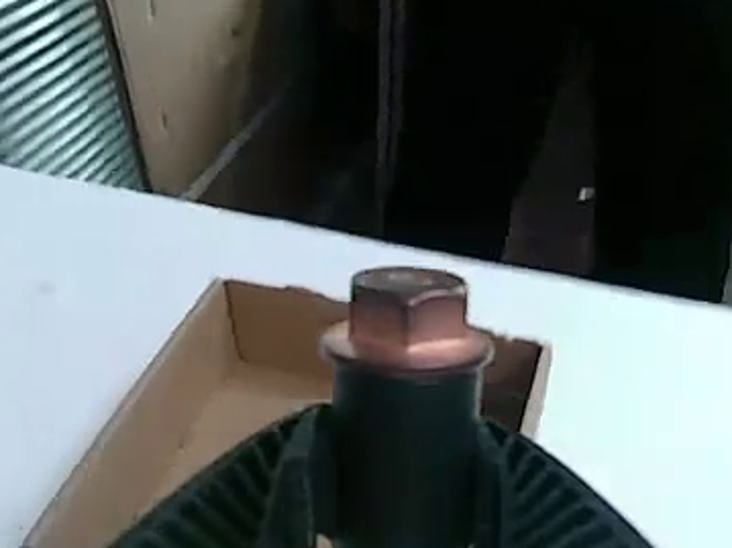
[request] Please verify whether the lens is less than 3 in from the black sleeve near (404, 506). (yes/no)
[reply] No.
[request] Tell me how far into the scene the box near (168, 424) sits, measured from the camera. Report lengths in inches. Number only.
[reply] 15.5
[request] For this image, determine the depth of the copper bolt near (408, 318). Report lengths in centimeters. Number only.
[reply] 11.7
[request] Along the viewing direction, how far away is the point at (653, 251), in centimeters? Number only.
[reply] 98.8
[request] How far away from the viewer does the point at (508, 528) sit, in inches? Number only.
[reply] 4.1
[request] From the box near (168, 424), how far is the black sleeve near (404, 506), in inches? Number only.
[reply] 11.2
